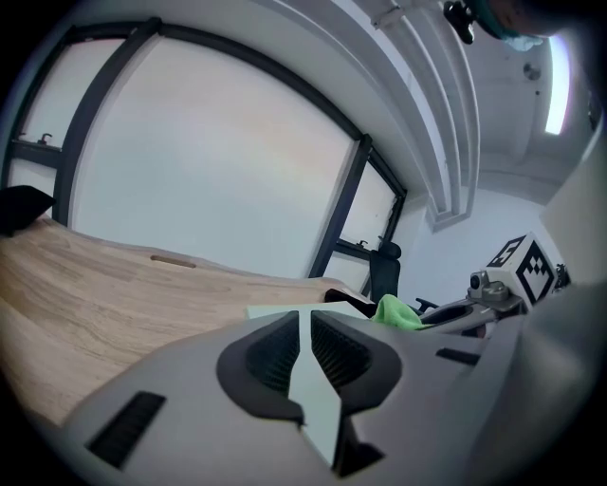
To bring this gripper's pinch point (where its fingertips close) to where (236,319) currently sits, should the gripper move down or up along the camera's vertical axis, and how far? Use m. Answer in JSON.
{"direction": "down", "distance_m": 0.082}

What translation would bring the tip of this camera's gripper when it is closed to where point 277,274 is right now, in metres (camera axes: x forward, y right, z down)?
(0.835, -0.176, 0.161)

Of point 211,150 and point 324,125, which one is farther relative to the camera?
point 324,125

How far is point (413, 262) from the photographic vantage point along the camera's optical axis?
142.6 centimetres

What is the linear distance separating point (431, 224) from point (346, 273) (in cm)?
156.9

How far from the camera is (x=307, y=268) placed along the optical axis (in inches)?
41.68

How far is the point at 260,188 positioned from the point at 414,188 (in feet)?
5.076

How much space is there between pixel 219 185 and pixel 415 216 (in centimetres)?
174.3

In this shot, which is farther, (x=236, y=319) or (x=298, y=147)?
(x=298, y=147)

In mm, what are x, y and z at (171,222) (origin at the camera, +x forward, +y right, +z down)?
(550, -636, -100)

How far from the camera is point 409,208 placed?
1340mm

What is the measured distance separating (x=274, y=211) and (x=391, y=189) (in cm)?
123.2

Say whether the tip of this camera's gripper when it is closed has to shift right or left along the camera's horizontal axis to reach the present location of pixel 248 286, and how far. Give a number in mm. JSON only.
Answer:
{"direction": "left", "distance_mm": 146}

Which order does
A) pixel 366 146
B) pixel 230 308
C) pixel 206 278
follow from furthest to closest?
pixel 366 146, pixel 206 278, pixel 230 308

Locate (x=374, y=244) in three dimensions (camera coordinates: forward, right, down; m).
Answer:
(1.388, 0.738, 0.014)

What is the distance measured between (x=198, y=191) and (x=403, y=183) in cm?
175.0

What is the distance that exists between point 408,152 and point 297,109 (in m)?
0.864

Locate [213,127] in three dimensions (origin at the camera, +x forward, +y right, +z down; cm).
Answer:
(51.3, -42.5, -55.5)

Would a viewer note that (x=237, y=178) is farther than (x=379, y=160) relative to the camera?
No

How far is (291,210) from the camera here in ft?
2.818

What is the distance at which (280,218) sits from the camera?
838 mm

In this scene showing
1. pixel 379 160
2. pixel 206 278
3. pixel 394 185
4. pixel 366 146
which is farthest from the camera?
pixel 394 185

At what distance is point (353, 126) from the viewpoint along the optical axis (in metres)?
0.829

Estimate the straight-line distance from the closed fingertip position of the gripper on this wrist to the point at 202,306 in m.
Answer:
0.224

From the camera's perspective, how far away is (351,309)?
293 millimetres

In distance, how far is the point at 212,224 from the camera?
2.166 feet

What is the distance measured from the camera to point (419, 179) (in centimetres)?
108.0
